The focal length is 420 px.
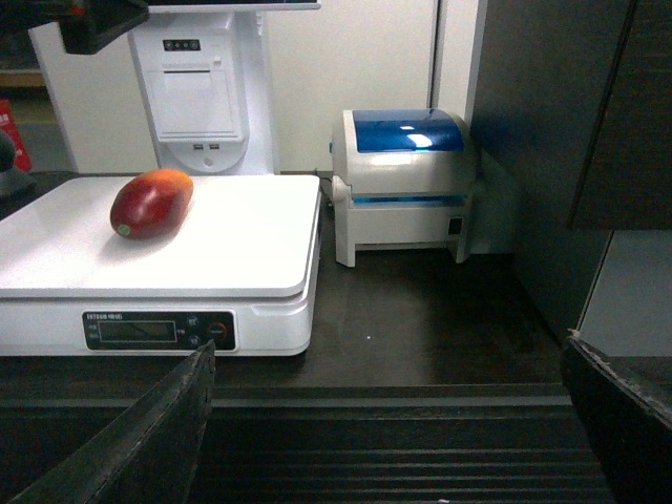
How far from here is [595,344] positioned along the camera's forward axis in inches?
15.30

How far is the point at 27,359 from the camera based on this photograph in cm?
39.8

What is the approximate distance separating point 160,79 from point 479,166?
16.67 inches

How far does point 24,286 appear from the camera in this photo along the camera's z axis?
0.352m

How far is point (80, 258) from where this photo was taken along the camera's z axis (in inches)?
15.43

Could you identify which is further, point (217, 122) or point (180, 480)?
point (217, 122)

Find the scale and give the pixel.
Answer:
(232, 247)

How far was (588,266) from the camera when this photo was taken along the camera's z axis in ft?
1.155

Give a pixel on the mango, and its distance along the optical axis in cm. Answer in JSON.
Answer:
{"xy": [150, 203], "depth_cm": 39.7}

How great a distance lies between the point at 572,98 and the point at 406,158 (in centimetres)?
22.8

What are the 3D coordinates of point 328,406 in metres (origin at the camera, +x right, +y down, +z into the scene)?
(-0.013, 0.130, 0.380)

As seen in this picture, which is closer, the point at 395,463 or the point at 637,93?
the point at 637,93

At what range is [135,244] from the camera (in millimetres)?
417

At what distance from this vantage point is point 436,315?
456 millimetres

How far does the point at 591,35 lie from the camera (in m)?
0.243

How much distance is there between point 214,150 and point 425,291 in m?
0.375

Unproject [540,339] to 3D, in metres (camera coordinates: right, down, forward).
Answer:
(0.194, 0.077, 0.417)

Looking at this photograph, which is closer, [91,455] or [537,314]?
[91,455]

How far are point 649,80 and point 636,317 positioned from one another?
22.2cm
